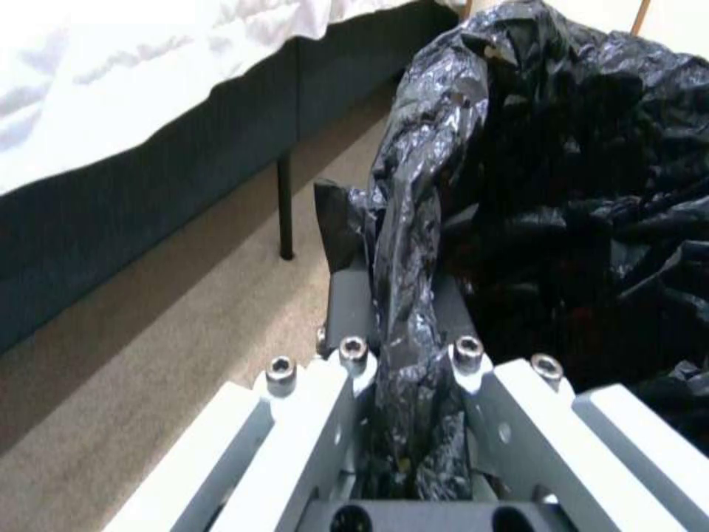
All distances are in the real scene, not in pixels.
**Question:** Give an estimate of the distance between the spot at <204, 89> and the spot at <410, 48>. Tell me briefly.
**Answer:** It's about 71.3 centimeters.

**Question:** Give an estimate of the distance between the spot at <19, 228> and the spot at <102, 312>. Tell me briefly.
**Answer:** It's about 33.0 centimeters.

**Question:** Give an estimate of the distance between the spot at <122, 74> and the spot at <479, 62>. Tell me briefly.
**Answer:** It's about 24.7 centimeters.

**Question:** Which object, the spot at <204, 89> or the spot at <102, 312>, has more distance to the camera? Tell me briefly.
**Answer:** The spot at <102, 312> is farther.

